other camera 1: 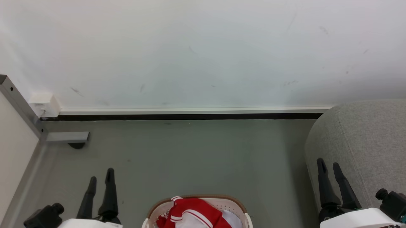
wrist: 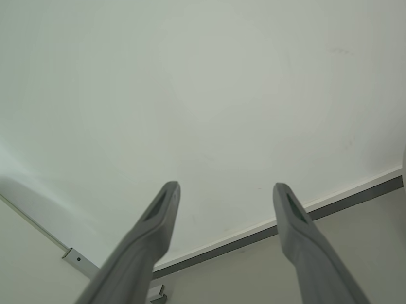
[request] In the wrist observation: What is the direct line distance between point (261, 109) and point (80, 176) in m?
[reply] 0.655
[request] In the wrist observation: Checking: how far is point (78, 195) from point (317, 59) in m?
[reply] 0.886
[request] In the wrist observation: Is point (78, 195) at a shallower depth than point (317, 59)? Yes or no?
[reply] No.
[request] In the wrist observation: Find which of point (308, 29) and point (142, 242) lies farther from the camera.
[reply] point (308, 29)
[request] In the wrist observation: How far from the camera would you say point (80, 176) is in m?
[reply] 0.862
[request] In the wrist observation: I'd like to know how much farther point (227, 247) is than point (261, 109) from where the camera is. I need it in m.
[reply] 0.254
